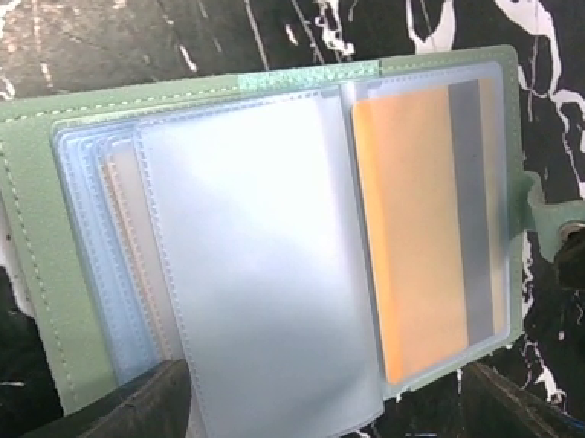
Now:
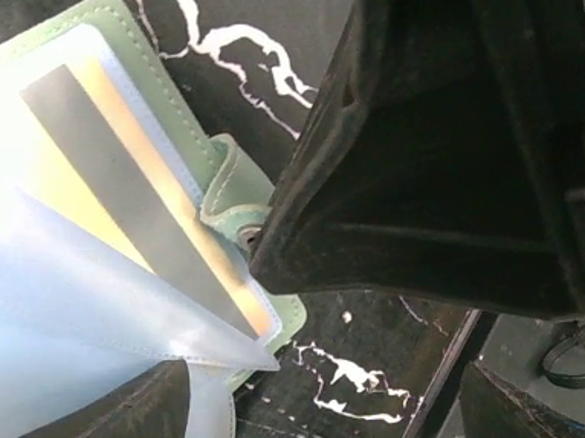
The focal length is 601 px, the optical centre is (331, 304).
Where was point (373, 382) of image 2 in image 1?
[558, 398]
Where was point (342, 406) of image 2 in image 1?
hidden
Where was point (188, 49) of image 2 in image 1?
[547, 95]
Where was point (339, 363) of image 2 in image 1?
[544, 370]
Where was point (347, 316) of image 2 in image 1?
[561, 335]
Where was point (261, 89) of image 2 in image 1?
[573, 142]
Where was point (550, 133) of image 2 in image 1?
out of view
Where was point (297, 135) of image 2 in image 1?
[581, 183]
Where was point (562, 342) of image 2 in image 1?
out of view
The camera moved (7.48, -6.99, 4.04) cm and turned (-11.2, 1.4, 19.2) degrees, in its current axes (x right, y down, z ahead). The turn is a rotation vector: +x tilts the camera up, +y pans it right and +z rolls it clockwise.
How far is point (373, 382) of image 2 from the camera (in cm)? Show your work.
In image 1: (558, 398)
Lens distortion: small
With the camera's turn undone = (558, 398) rotated by (11.2, -1.4, -19.2) degrees = (540, 205)
Parallax in y = 205 - 382 = -177 px
Pixels from centre = 205 - 304 = -99 px
Depth = (focal length * move down - pixels from centre * move ahead) / parallax = (601 * (-6.99) - (-99) * 4.04) / (-177) = (-4200.99 - (-399.96)) / (-177) = -3801.03 / (-177) = 21.5 cm
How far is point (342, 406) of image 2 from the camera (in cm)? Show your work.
In image 1: hidden, so can't triangulate
Estimated depth ≈ 20.8 cm
